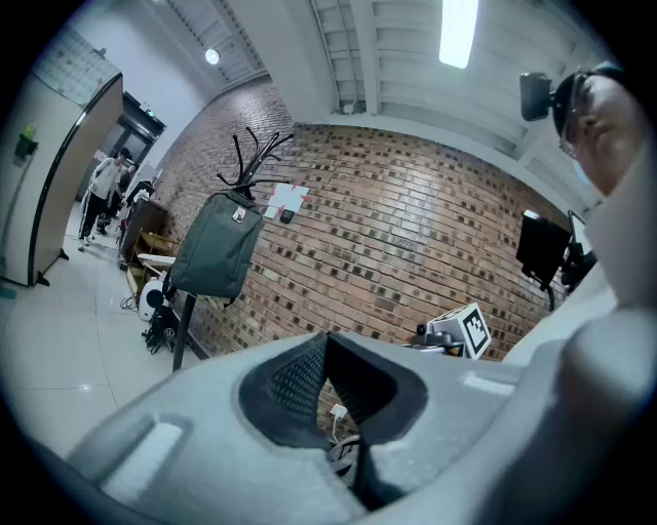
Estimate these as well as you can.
For the backpack and pixel (x=471, y=236), whose distance to the camera is larger? Don't guess: give "unknown" if it isn't shown. pixel (x=471, y=236)
Checking: how far is pixel (x=412, y=228) from my camera right now? 875 mm
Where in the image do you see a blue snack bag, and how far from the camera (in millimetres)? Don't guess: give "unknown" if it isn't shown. unknown
